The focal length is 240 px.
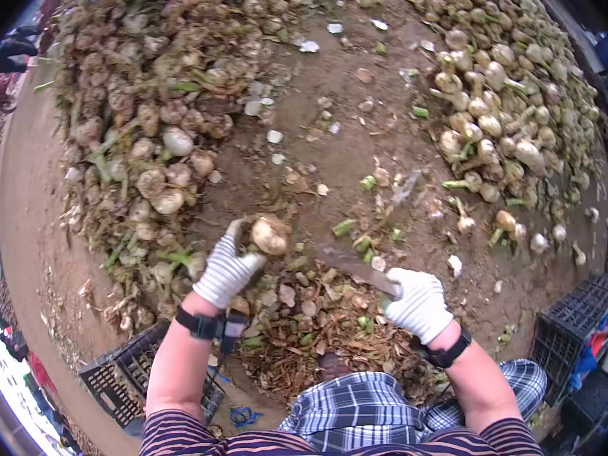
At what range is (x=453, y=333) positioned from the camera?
0.245 m

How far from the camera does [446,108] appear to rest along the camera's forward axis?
0.411 m

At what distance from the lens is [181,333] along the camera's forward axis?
10.11 inches

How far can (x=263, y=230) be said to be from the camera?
31.9 cm

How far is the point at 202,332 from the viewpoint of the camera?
0.893 feet

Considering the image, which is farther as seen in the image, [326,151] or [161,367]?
[326,151]

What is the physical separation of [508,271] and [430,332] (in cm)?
40.0

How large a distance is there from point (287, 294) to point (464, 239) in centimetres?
40.7

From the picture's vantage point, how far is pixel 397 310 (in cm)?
27.8

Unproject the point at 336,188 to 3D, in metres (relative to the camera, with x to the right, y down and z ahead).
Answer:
(0.064, -0.077, 0.454)

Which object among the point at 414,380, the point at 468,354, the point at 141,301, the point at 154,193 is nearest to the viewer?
the point at 468,354

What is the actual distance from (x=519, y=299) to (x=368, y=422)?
599 millimetres

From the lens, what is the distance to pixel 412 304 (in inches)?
10.71

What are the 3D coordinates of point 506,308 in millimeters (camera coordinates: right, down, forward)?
(543, 209, 421)

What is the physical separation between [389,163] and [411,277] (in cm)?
24.9

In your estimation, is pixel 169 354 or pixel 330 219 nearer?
pixel 169 354

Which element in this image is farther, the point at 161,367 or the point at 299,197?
the point at 299,197

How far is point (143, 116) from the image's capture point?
0.295 meters

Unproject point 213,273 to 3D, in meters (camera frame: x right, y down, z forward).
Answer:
(-0.124, 0.062, 0.302)

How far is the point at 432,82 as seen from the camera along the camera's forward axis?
39.1cm

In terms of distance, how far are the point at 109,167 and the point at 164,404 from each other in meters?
0.410

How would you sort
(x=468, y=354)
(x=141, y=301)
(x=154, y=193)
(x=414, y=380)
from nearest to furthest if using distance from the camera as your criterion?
(x=468, y=354) → (x=154, y=193) → (x=414, y=380) → (x=141, y=301)

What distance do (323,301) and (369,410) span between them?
0.296 meters
